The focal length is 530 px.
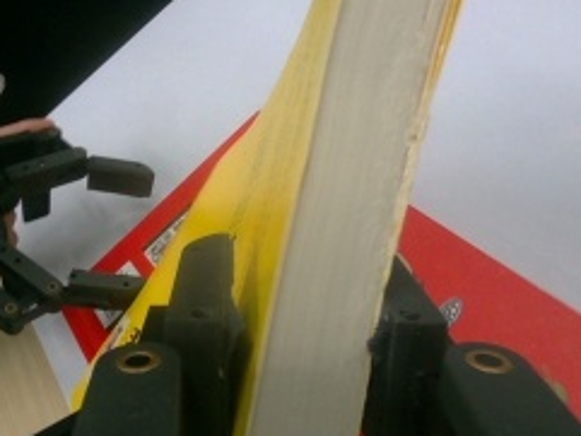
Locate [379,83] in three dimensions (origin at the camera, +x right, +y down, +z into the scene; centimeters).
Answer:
(1.2, -1.8, 7.4)

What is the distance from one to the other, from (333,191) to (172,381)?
0.033m

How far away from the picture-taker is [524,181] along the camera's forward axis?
250 mm

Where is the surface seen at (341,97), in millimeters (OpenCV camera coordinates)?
(7, -16, 73)

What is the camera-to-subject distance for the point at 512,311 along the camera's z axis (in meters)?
0.212

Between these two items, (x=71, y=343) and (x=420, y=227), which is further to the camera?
(x=71, y=343)

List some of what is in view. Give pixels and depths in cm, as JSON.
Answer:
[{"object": "yellow book", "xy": [338, 193], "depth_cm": 7.3}]

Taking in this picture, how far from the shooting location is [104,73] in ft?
1.515

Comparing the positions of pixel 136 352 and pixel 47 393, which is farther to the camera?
pixel 47 393

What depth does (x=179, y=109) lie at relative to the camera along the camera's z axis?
0.386 m

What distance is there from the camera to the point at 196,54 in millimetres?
417

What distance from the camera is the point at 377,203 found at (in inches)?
2.92

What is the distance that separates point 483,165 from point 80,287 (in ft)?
0.677

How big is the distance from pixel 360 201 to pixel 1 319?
224 mm

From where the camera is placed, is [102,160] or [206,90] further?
[206,90]

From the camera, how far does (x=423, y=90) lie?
0.075m

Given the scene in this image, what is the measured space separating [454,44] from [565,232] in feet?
0.444

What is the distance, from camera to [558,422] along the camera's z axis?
0.201 feet
